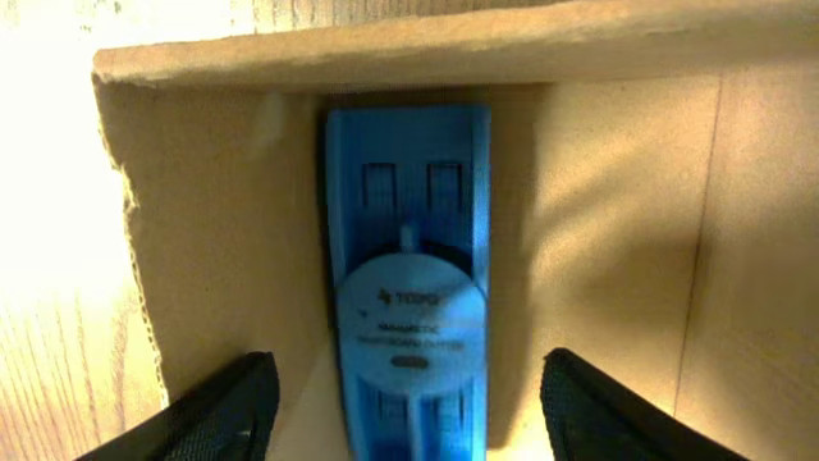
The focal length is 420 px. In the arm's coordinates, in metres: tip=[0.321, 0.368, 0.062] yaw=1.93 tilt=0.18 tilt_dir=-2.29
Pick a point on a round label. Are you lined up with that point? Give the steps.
Round label: pixel (407, 295)
Spot straight below the gripper: (418, 297)
Gap right in the picture ≈ -0.004 m
Gap up in the picture ≈ 0.000 m
Picture right, in the arm's axes = (cos(yaw), sin(yaw)) = (cos(1.93), sin(1.93)) = (-0.352, 0.936)
Picture up, in the arm's axes = (-sin(yaw), cos(yaw)) = (-0.936, -0.352)
Move = gap right × picture right + gap up × picture up = -0.004 × (-0.352, 0.936) + 0.000 × (-0.936, -0.352) = (0.001, -0.004) m
Target = tip + move = (0.321, 0.368) + (0.001, -0.004) = (0.322, 0.364) m
Length of the move = √(0.001² + (-0.004)²) = 0.004 m
Lined up (within 0.02 m)? 0.004 < 0.02, so yes
